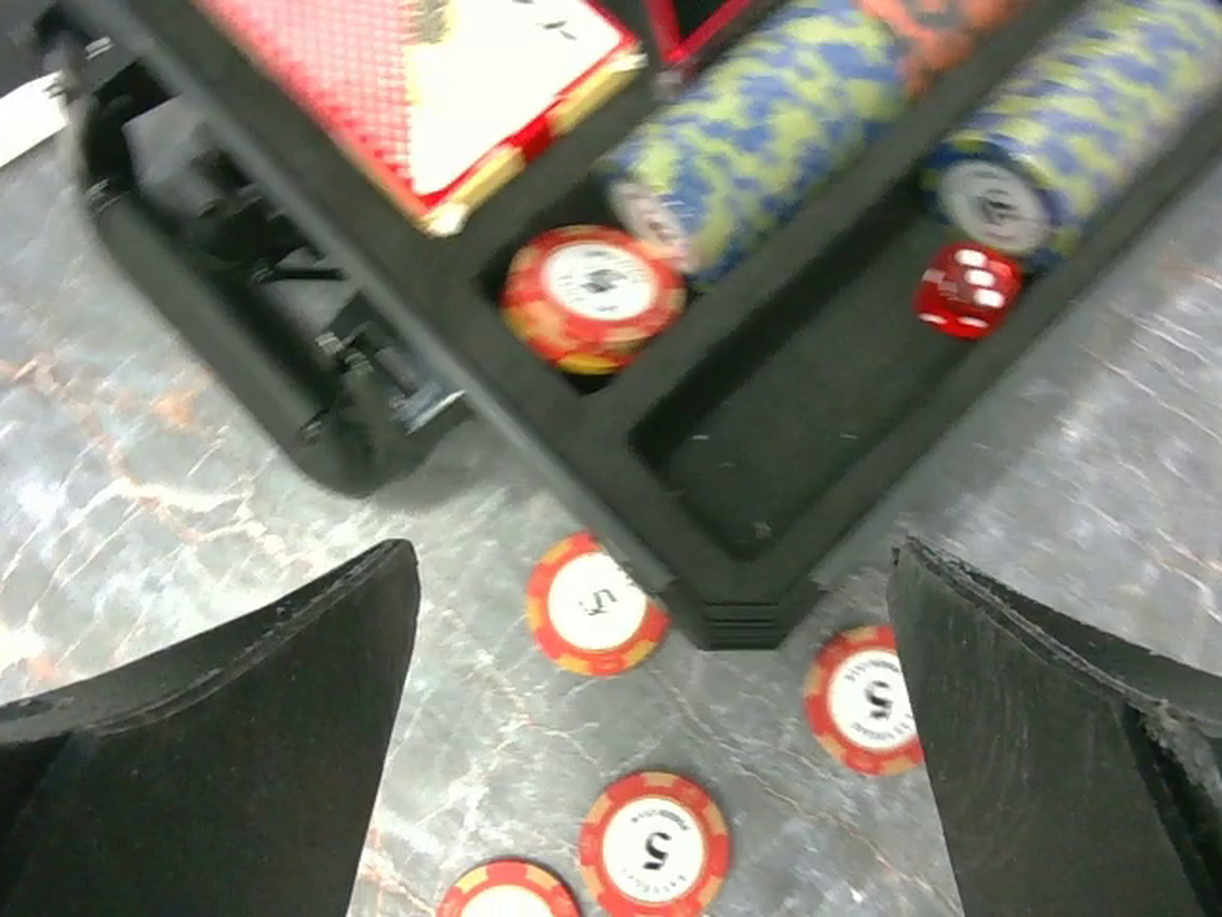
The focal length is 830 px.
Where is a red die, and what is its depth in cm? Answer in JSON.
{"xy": [970, 287], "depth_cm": 20.0}
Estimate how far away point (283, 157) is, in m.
0.19
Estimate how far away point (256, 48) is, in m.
0.19
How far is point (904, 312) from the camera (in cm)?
21.5
